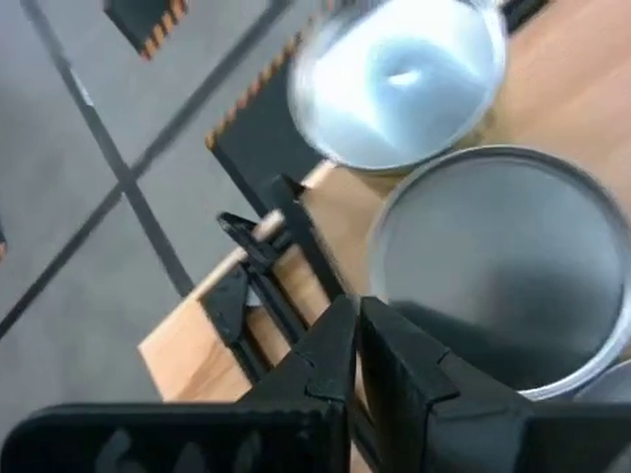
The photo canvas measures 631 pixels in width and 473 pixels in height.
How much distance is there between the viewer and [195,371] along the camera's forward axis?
0.44m

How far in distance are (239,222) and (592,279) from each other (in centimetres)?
33.8

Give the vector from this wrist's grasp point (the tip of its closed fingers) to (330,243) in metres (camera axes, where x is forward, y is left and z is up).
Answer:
(0.132, 0.002, 0.016)

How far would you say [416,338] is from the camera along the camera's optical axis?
80mm

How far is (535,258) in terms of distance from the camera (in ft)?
0.42

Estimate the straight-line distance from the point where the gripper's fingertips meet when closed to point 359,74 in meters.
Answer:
0.08

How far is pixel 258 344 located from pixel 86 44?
2194 mm

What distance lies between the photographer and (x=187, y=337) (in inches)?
17.76

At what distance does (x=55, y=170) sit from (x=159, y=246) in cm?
82.0

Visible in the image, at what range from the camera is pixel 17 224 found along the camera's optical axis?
2.09 meters

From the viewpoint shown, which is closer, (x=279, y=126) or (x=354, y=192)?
(x=354, y=192)

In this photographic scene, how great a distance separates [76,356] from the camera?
174.0cm

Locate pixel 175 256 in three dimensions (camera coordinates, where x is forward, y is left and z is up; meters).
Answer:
(1.568, 0.515, -0.075)

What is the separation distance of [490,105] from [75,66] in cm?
241.5

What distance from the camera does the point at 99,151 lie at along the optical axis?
6.137 feet

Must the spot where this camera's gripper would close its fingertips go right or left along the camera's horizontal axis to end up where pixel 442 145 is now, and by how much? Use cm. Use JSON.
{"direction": "right", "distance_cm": 2.6}

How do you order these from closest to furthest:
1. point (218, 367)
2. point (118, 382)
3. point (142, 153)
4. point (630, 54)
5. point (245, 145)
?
point (630, 54), point (218, 367), point (245, 145), point (118, 382), point (142, 153)

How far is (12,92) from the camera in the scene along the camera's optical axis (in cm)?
228.8

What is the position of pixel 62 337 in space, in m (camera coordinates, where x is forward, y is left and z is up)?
(1.804, 1.079, -0.429)

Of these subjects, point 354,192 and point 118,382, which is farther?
point 118,382

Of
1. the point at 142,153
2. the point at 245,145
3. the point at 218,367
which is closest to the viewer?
the point at 218,367

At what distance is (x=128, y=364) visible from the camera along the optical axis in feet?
5.24

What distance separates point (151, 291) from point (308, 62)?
158.9cm

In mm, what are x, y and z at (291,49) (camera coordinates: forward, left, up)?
(1463, 83, 642)

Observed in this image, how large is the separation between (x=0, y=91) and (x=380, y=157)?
2.93m

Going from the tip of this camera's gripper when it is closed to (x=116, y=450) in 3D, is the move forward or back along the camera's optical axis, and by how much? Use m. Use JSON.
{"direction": "back", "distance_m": 0.073}

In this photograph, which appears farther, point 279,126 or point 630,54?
point 279,126
